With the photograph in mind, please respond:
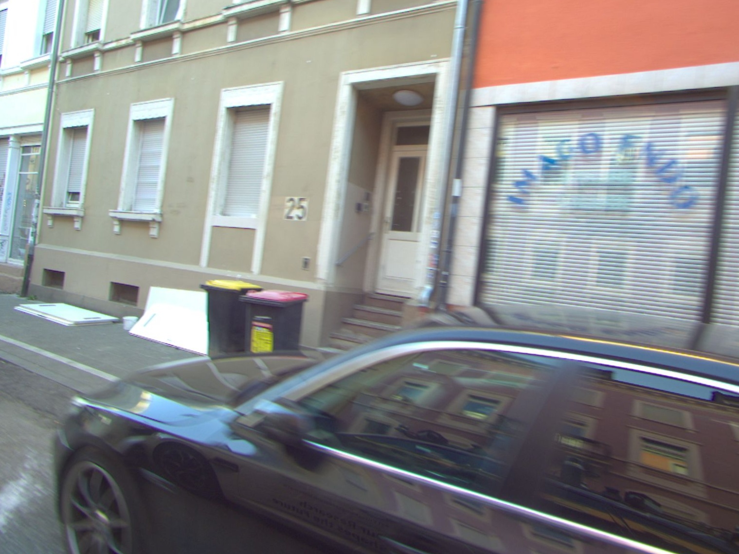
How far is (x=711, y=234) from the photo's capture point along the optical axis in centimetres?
431

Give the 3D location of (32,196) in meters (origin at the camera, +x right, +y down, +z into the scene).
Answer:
(-8.46, -1.95, 12.36)

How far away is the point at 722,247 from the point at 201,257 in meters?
6.94

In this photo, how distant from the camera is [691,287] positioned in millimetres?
4444

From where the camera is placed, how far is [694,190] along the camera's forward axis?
441 cm

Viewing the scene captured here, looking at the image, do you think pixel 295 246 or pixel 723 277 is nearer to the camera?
pixel 723 277

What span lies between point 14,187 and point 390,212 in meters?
10.2

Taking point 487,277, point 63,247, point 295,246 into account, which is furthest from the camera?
point 63,247

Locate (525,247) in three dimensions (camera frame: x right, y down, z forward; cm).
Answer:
(172, -31, 526)

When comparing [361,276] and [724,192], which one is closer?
[724,192]

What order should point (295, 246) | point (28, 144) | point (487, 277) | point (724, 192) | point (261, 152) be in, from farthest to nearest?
point (28, 144)
point (261, 152)
point (295, 246)
point (487, 277)
point (724, 192)

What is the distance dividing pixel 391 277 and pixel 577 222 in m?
3.01

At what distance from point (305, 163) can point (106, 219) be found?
4927 mm

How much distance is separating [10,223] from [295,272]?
943 centimetres

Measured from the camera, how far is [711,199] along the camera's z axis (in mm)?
4407

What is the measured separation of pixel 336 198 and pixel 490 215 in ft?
7.06

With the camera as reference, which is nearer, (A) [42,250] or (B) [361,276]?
(B) [361,276]

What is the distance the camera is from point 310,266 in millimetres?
6649

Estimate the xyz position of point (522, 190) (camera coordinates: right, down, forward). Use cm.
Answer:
(168, -91, 525)

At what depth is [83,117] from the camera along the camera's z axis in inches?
399

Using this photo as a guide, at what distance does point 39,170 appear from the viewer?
12.5 meters

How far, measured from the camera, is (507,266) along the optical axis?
210 inches

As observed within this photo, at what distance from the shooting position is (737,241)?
14.0 feet
